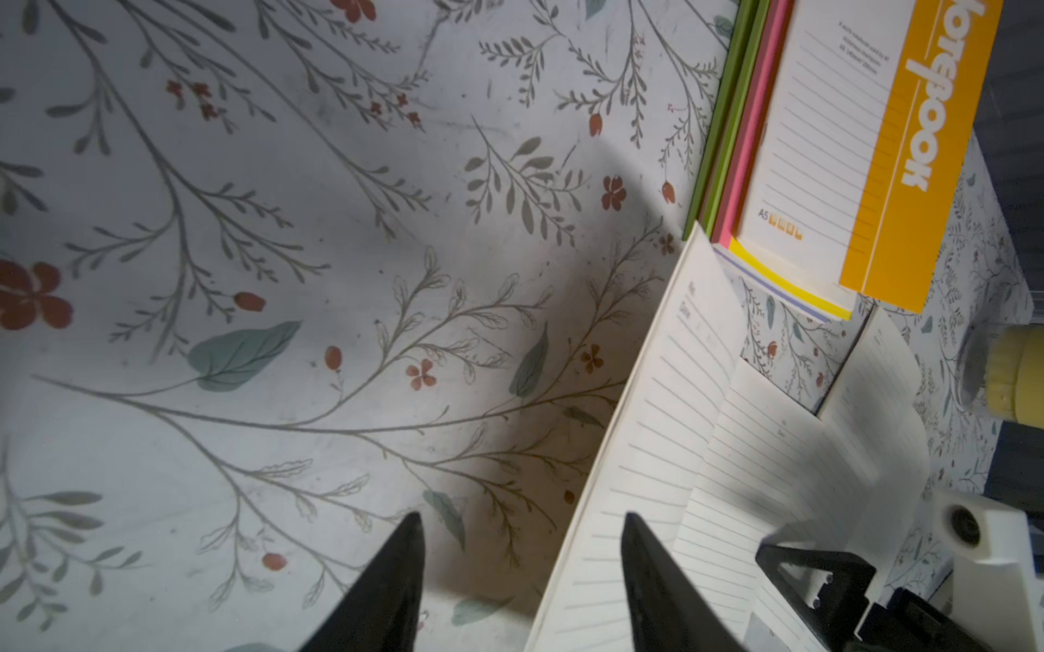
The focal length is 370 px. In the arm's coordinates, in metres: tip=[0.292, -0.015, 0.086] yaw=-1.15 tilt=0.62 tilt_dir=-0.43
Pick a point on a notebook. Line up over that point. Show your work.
Notebook: pixel (734, 471)
Spot straight below the gripper: (443, 439)
Offset right in the picture ≈ 0.206 m
Offset up in the picture ≈ -0.058 m
Picture right, in the arm's axes = (cos(yaw), sin(yaw)) = (cos(-1.15), sin(-1.15)) = (0.408, -0.913)
Picture up, in the arm's axes = (-sin(yaw), cos(yaw)) = (0.913, 0.408)
Move = offset right · picture right + offset up · picture up = 0.206 · (0.408, -0.913) + (-0.058) · (0.913, 0.408) = (0.031, -0.212) m
Goal = tip + move = (0.292, -0.015) + (0.031, -0.212) = (0.323, -0.227) m
Length of the move = √(0.031² + (-0.212)²) = 0.214 m
Lined up already (within 0.02 m)? 0.214 ≥ 0.02, so no
